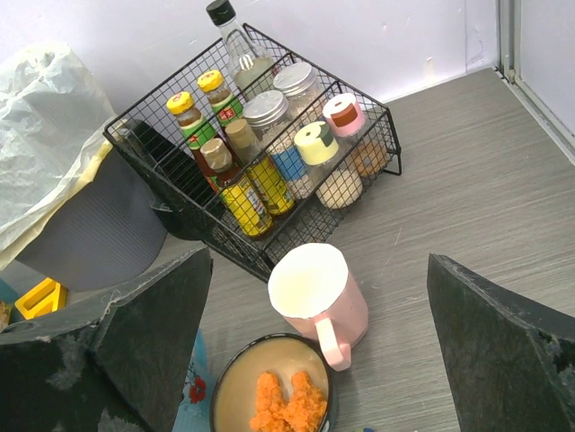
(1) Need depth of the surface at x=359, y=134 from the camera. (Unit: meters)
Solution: 0.49 meters.
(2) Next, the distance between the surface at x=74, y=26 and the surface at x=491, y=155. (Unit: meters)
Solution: 0.69 meters.
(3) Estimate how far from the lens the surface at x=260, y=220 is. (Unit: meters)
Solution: 0.52 meters.
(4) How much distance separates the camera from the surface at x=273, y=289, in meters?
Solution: 0.38 meters.
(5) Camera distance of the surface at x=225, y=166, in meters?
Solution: 0.47 meters.
